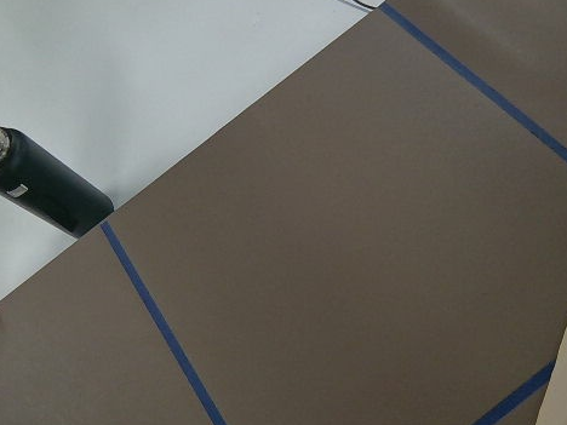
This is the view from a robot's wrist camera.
Q: Roughly how much farther back than the dark bottle near column 23, row 177 is the spot at pixel column 155, row 73?
A: roughly 0.238 m
Q: Give me the depth of the spot at pixel column 494, row 45.
A: roughly 0.587 m
Q: Compute the depth difference, the spot at pixel column 218, row 7 minus the spot at pixel column 107, row 289.
A: roughly 0.258 m
Q: Length of the straight line joining the dark bottle near column 23, row 177 and the spot at pixel column 113, row 337?
A: roughly 0.199 m
Q: Find the distance between the spot at pixel column 170, row 296 and the spot at pixel column 132, row 145.
A: roughly 0.306 m
Q: Please identify which of the spot at pixel column 170, row 296 and the spot at pixel column 132, row 145 is nearest the camera.
A: the spot at pixel column 170, row 296
Q: how far is it the spot at pixel column 107, row 289 to the spot at pixel column 218, row 7
A: roughly 0.478 m
